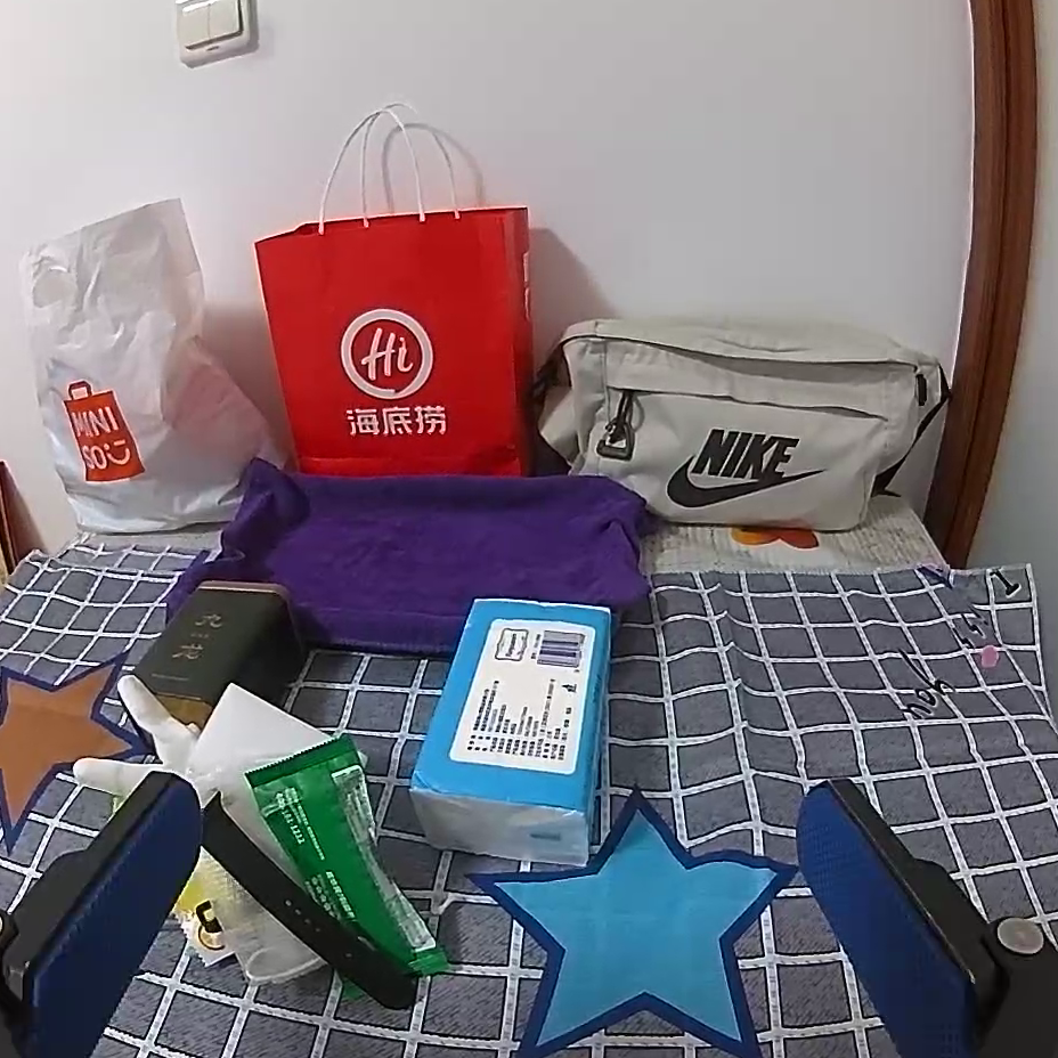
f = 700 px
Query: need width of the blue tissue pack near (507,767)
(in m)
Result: 0.091 m.
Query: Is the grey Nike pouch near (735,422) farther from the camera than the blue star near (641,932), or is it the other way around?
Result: The grey Nike pouch.
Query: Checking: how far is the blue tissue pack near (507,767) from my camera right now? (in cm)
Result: 34.2 cm.
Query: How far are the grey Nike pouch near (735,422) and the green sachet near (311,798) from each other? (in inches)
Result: 18.2 in.
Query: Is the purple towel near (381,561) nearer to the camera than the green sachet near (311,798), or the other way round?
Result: The green sachet.
